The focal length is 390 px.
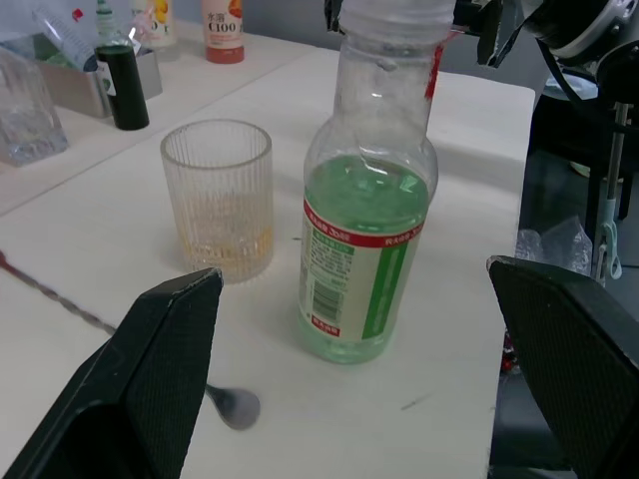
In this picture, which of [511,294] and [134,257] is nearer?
[511,294]

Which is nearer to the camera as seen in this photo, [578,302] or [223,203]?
[578,302]

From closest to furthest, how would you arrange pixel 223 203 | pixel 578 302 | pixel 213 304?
pixel 578 302 → pixel 213 304 → pixel 223 203

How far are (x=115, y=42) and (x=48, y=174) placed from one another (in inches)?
5.93

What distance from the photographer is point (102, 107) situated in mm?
450

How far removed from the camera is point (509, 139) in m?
0.481

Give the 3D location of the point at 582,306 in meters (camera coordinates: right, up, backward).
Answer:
(0.046, -0.012, -0.068)

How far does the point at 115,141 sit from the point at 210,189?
260mm

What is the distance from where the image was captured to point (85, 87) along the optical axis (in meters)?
0.435

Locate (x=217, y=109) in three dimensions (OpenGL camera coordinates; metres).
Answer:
(-0.129, 0.164, -0.497)

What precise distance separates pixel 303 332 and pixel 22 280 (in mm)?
199

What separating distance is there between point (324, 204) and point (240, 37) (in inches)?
22.04

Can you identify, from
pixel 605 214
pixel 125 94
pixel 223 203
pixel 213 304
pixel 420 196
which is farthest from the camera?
pixel 605 214

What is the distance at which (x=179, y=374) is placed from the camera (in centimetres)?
7.2

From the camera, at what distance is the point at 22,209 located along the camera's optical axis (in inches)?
12.96

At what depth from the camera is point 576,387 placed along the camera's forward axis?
0.224 ft

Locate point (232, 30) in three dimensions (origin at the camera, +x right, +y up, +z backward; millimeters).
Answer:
(-135, 325, -607)

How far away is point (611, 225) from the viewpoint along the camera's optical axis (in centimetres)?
101.9

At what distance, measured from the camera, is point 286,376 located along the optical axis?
225 millimetres

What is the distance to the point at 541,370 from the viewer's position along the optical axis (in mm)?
78

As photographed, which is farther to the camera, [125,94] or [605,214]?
[605,214]

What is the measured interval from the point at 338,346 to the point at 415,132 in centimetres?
12.9

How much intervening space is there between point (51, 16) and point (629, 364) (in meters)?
0.641
